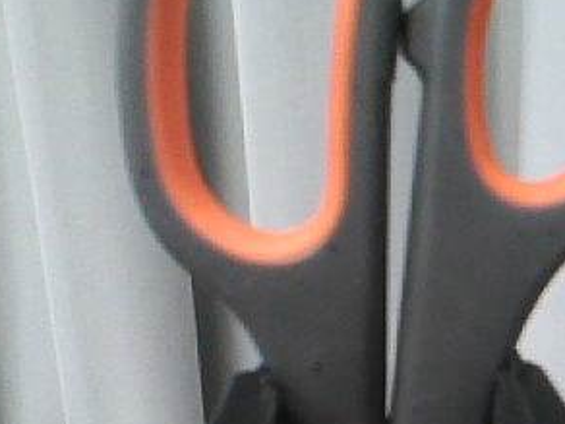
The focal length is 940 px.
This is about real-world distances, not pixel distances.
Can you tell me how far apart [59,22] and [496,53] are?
0.18 m

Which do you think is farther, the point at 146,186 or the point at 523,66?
the point at 523,66

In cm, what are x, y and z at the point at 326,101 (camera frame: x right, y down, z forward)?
(1.7, -4.3, 37.0)

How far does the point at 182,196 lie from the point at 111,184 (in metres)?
0.34

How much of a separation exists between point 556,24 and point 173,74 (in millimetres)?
253

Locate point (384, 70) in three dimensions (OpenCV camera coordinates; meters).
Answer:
(0.010, -0.014, 0.096)

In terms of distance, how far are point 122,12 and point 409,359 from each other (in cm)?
4.7

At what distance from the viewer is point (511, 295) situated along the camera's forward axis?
0.323 ft

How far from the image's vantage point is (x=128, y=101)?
10.1 centimetres

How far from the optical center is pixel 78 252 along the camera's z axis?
0.45 m

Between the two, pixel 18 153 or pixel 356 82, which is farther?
pixel 18 153

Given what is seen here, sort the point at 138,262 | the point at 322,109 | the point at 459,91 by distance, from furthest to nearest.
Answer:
the point at 138,262 → the point at 322,109 → the point at 459,91

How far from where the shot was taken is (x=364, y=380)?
0.339 feet

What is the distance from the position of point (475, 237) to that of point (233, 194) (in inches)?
13.52

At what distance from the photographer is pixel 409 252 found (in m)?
0.10

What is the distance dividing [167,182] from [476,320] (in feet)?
0.12

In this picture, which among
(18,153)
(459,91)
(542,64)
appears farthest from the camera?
(18,153)

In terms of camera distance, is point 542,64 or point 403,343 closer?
point 403,343

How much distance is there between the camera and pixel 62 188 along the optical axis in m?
0.43

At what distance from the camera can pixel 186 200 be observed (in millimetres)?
101

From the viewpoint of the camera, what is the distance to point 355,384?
10.3 centimetres

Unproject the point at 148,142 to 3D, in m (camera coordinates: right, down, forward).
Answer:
(-0.014, -0.007, 0.100)

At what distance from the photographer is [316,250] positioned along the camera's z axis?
0.10 m
